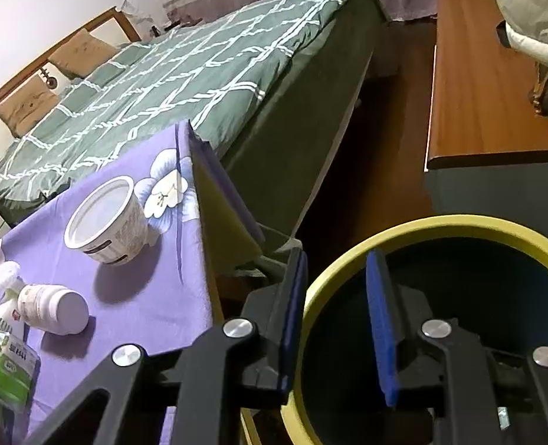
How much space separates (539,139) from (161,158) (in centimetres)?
53.8

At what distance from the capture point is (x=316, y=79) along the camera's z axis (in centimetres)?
116.6

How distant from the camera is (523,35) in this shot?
0.743ft

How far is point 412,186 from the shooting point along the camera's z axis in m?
1.288

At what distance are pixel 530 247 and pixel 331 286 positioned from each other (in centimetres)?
16.3

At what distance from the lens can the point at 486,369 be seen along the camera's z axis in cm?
6.1

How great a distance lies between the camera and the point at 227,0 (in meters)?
2.818

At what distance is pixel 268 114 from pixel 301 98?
0.632 ft

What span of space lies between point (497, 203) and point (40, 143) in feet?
7.264

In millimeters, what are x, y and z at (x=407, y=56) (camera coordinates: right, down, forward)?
(824, -1038, 1987)

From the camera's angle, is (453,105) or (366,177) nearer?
(453,105)

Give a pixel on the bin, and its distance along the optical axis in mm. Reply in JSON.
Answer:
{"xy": [496, 286], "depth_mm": 278}

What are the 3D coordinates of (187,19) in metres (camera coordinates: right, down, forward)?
(-0.916, -1.913, 3.052)

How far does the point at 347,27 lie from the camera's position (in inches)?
55.26

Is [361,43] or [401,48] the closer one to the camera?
[361,43]

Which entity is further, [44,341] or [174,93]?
[174,93]

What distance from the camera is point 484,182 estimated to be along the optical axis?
0.488 metres

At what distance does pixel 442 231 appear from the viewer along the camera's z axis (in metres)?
0.277
